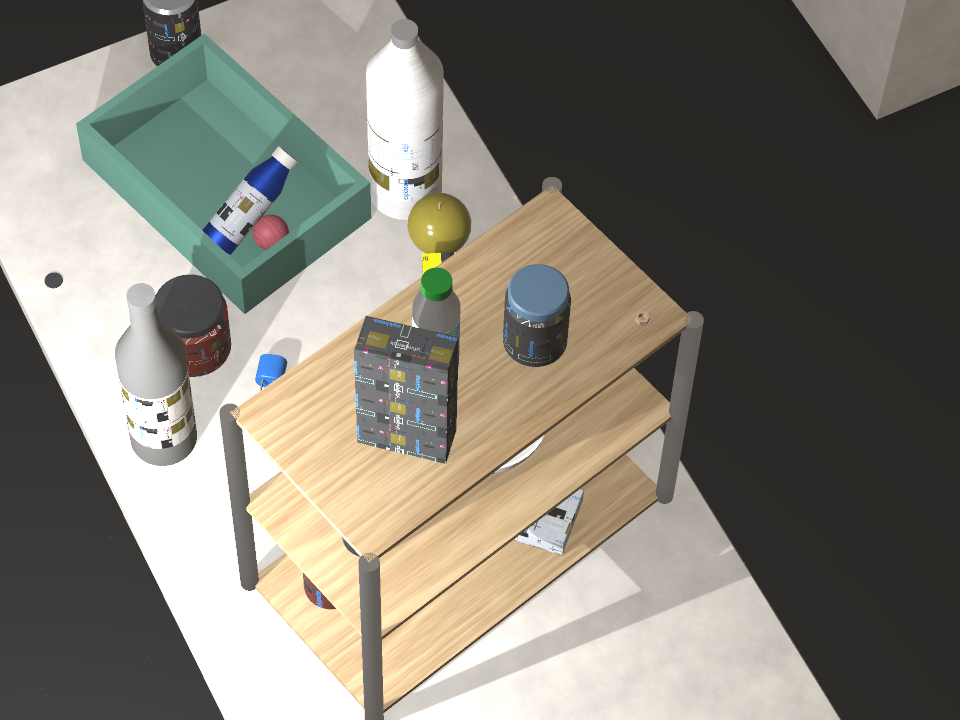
**Camera distance of the point at 127,617? (in m) Return JSON.**
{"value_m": 3.63}

**How far does the point at 233,174 lie from the point of view of this shot? (in m) Return JSON.**
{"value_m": 3.26}

**Estimate the distance from the camera to the bottle seen at 404,122. (in m) Return JSON.**
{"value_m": 3.07}

**which one closer to camera, the point at 454,447 or the ball seen at 269,231? Return JSON.**
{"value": "point at 454,447"}

**How much distance separates the camera from the jar seen at 197,320? (in m) Return JSON.**
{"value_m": 3.04}

**Between the point at 374,402 and the point at 551,515, which is nearer the lens? Return JSON.**
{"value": "point at 374,402"}

**Does the point at 390,613 sit beyond the 1.1 meters mark from the camera? Return JSON.**
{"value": true}

**What depth does the camera see the point at 505,390 at? (in m) Return JSON.**
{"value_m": 2.68}

